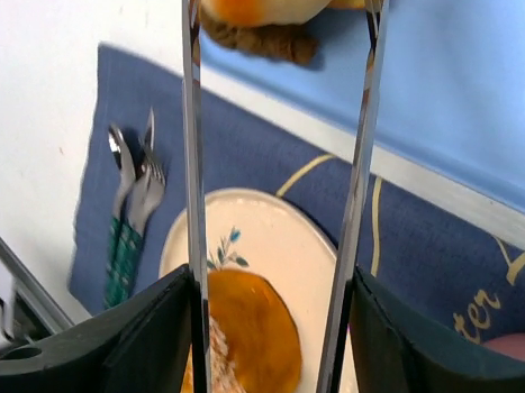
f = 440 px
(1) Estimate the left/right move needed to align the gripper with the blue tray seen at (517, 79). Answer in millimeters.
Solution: My estimate is 117mm to the right.
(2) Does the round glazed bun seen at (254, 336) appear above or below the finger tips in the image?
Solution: The round glazed bun seen at (254, 336) appears below the finger tips in the image.
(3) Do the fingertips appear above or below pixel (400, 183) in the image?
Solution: The fingertips appear below pixel (400, 183) in the image.
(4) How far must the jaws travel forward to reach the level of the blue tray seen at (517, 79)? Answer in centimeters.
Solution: About 11.2cm along the axis.
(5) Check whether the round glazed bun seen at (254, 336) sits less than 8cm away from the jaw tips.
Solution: No
